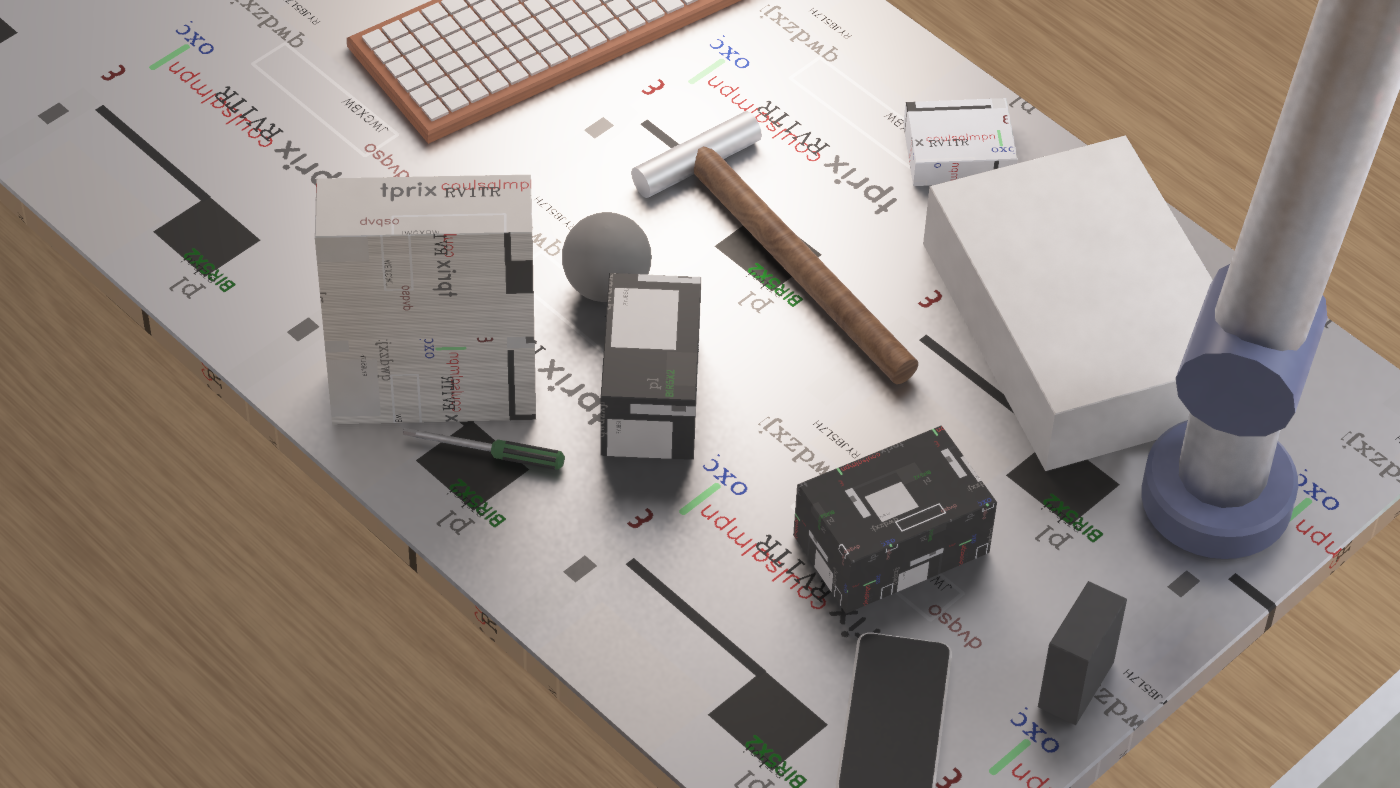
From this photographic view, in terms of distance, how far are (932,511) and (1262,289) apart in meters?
0.30

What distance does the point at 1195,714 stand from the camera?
335.6 centimetres

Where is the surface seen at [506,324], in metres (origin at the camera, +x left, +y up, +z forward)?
(0.141, 0.051, 2.515)

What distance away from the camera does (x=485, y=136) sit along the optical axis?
2787mm

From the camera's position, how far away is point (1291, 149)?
2.24 m

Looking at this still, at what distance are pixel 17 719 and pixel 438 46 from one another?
0.89 meters

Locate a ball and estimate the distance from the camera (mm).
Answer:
[604, 252], 2627 mm

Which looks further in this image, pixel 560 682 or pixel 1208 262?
pixel 1208 262

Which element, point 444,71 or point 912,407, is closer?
point 912,407

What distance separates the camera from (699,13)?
286.8 cm

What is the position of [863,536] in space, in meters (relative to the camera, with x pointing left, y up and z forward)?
(-0.117, -0.102, 2.464)

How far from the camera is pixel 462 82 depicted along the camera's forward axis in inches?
110.25

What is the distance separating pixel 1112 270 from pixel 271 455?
1189mm

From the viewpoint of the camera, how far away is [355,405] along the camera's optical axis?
8.463 feet

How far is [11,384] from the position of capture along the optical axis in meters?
3.58

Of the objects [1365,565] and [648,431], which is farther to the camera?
[1365,565]

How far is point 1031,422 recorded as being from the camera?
2586mm

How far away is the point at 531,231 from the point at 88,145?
0.51 metres
